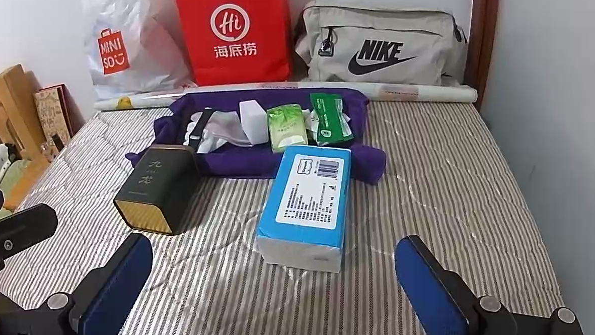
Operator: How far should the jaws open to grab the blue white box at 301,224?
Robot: 0.088 meters
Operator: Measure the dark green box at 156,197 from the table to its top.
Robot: 0.065 meters
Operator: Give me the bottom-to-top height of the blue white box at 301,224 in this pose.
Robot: 0.062 meters
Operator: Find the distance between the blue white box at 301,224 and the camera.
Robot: 0.316 meters
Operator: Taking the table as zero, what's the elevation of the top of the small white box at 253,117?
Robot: 0.067 meters
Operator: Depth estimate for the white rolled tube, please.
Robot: 0.586 meters
